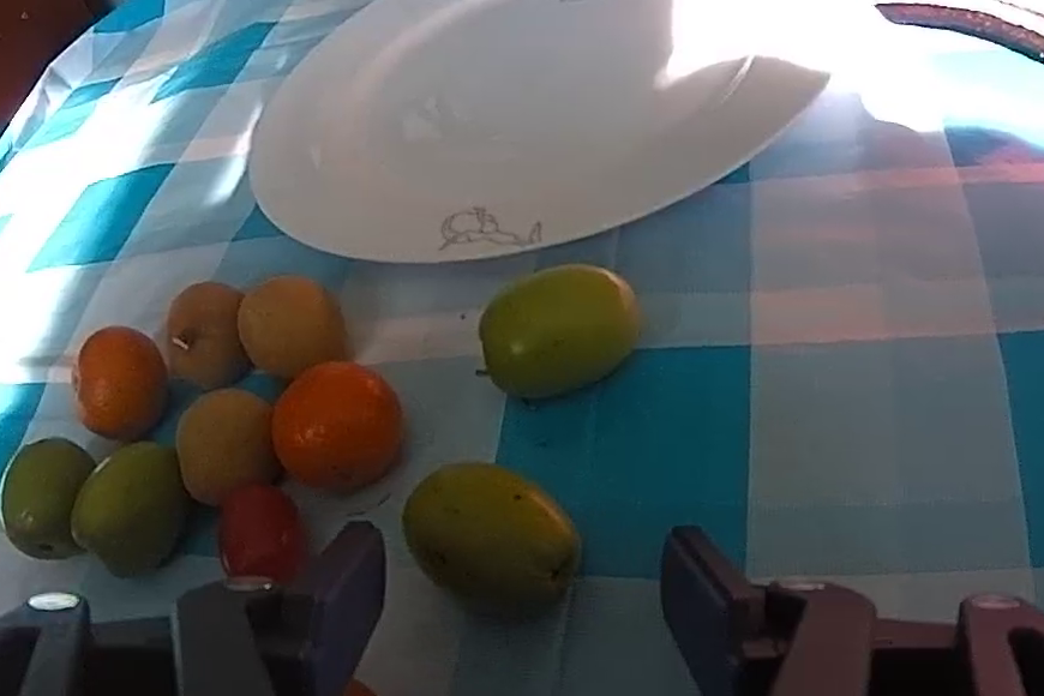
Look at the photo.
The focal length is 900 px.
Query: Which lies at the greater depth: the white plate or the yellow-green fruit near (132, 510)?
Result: The white plate.
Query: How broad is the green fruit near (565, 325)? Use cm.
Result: Around 3.5cm.
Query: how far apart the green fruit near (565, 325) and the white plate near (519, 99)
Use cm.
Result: Around 12.5cm.
